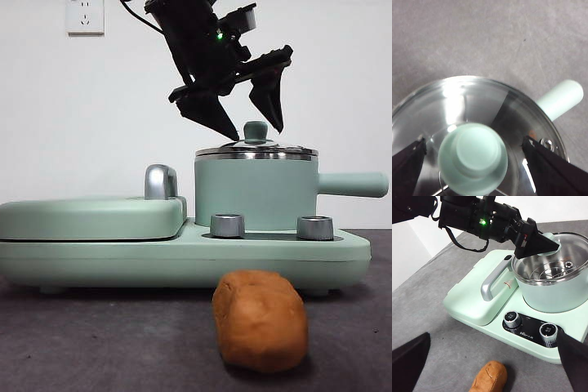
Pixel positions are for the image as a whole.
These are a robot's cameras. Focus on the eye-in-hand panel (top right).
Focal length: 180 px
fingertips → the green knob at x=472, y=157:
1.4 cm.
